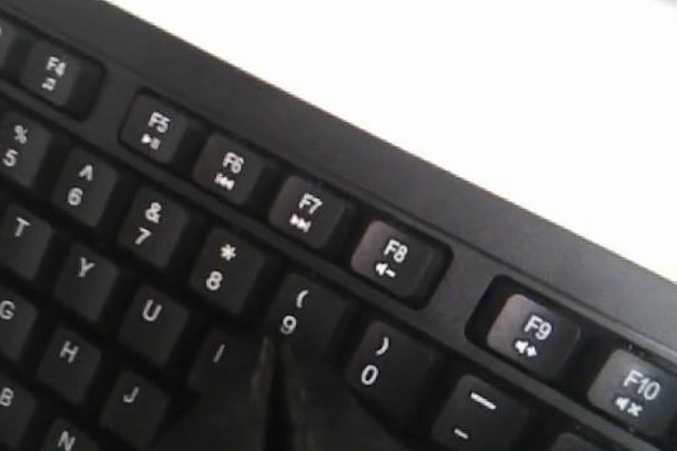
Q1. does the keyboard seen at column 94, row 204 fall within 3cm of gripper tips
Write 1 for yes and 0 for no.
A1. 0

